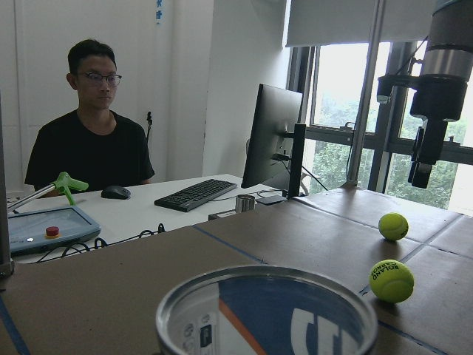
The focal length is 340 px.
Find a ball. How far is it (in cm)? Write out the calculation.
Pixel: (392, 279)
Endpoints: (392, 259), (392, 302)
Apparent span = 302 - 259 = 43 px
Actual span ≈ 6.6 cm
Depth = focal length · actual span / apparent span = 340 · 6.6 / 43 = 52.2 cm
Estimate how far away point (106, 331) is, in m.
0.436
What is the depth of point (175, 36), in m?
2.559
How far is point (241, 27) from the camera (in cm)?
255.0
